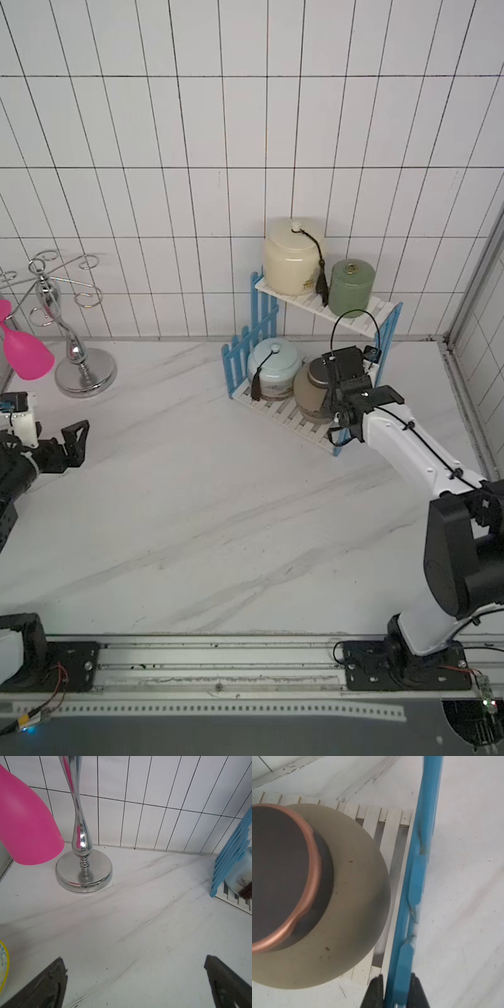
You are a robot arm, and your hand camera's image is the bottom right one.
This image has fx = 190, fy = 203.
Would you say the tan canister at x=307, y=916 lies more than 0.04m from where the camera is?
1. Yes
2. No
1. Yes
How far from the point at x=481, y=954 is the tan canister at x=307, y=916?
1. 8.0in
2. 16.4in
1. 8.0in
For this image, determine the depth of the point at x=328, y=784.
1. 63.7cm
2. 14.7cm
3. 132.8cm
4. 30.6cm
4. 30.6cm
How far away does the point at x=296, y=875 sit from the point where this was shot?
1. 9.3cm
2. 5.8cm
1. 9.3cm
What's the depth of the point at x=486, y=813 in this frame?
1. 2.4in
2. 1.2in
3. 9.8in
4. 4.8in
3. 9.8in
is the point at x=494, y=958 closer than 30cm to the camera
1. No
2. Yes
2. Yes
